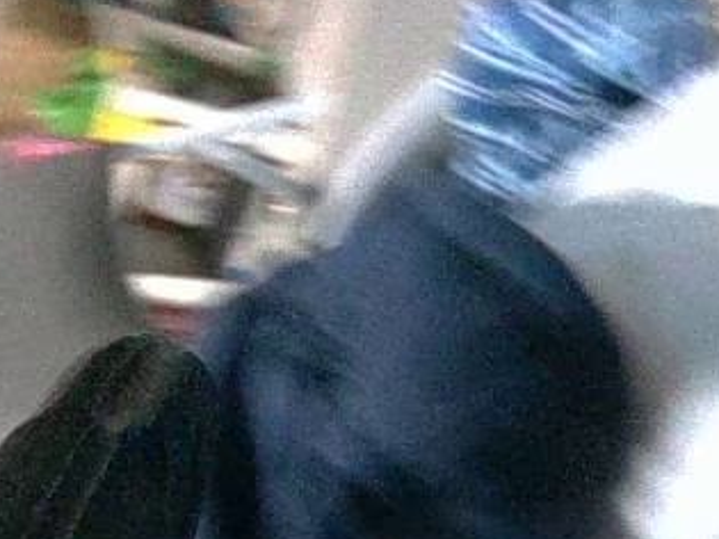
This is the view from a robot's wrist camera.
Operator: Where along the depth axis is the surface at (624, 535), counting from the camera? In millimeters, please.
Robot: 142 millimeters
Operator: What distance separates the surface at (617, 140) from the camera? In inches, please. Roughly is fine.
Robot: 9 inches
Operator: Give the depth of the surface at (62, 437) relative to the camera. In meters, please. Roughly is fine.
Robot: 0.08 meters
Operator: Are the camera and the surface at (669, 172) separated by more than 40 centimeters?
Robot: No
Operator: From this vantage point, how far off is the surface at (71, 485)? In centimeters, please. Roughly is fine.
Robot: 7 centimeters
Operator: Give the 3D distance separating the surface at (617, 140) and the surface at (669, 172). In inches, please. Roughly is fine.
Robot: 1 inch
